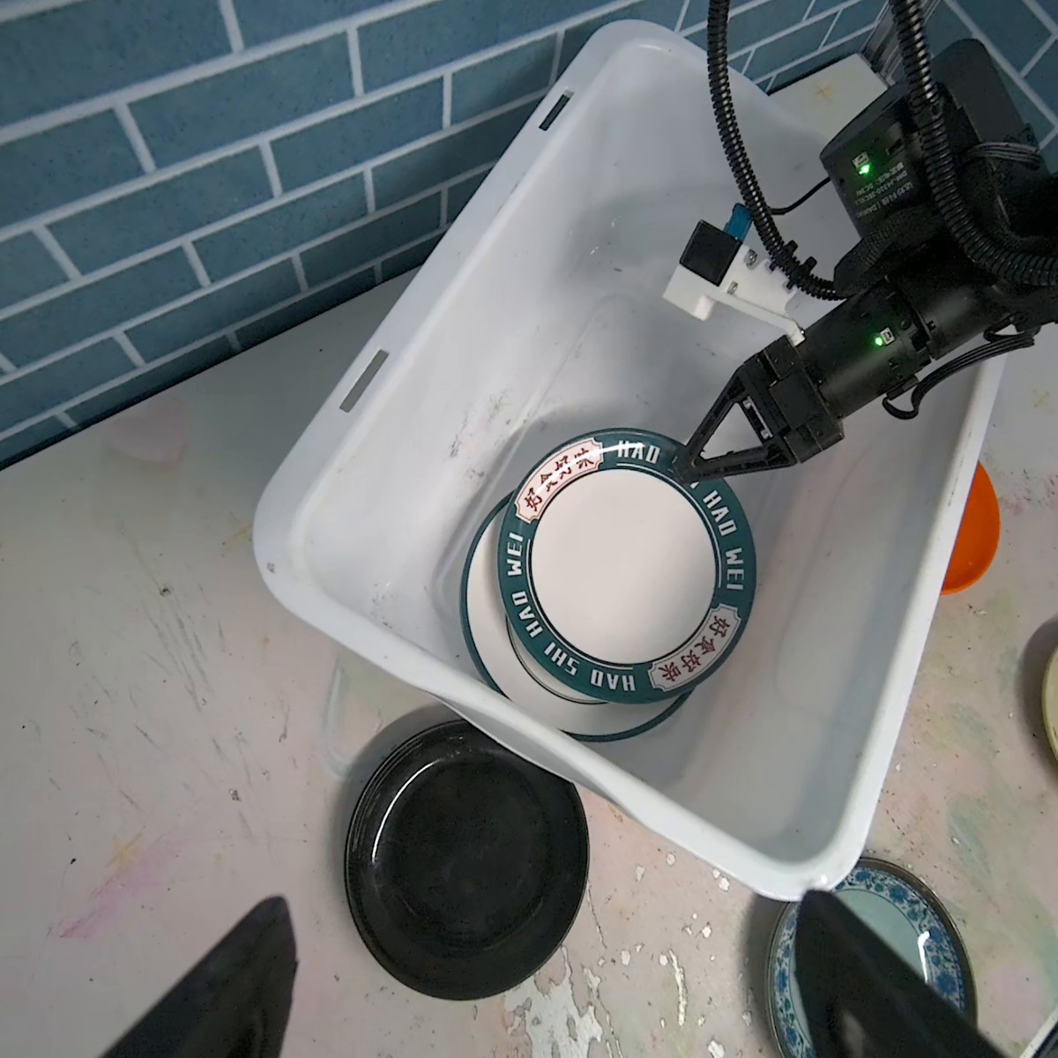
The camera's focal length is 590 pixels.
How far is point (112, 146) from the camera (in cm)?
29.7
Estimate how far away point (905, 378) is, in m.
0.32
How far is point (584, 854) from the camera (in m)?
0.38
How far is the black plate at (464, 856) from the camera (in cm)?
36.0
